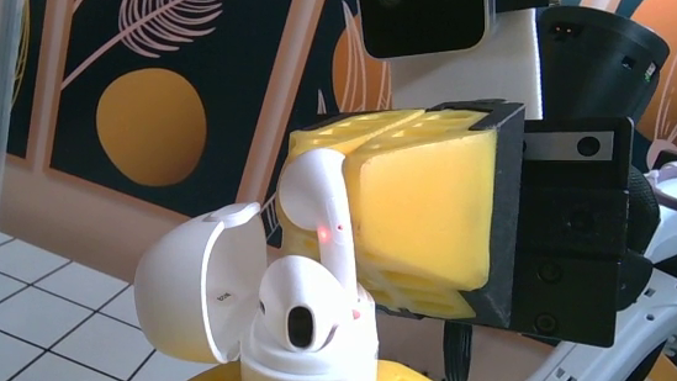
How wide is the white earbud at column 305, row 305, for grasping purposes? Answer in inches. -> 0.5in.
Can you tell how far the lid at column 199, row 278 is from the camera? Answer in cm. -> 7.0cm.
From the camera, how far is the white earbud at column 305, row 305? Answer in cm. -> 6.9cm.
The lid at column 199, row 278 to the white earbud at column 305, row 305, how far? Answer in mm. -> 16mm.
